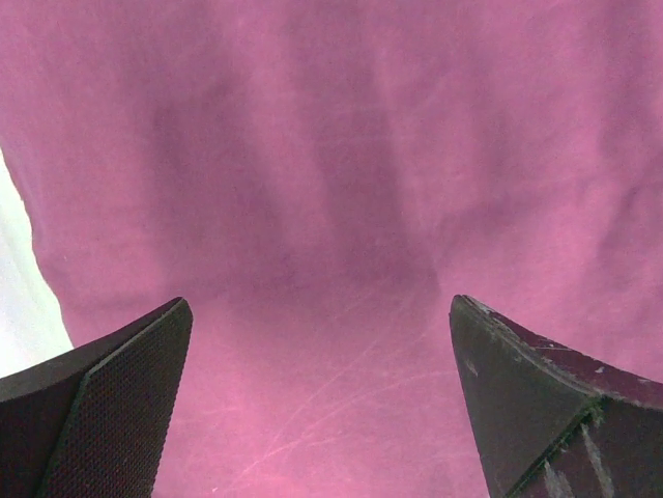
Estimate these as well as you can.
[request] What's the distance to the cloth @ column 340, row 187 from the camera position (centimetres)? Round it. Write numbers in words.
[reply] seventeen centimetres
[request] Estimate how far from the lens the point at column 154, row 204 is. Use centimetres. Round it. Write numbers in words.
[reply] eighteen centimetres
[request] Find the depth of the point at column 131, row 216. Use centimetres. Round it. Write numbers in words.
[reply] nineteen centimetres
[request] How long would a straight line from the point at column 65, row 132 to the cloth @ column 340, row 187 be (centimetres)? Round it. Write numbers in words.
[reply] twelve centimetres
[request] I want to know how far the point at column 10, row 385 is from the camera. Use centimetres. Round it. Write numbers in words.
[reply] eight centimetres
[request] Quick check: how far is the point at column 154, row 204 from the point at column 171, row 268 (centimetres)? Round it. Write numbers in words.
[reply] three centimetres
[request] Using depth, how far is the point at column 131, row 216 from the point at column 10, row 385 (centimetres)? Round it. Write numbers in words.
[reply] twelve centimetres
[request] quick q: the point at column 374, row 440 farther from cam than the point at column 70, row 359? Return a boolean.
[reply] true
